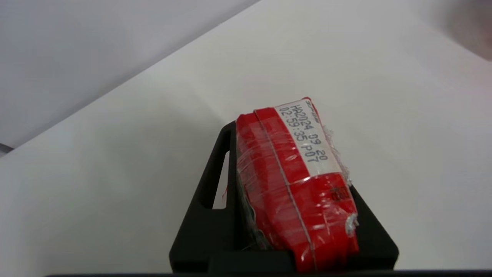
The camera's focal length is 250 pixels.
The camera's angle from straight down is 27°.
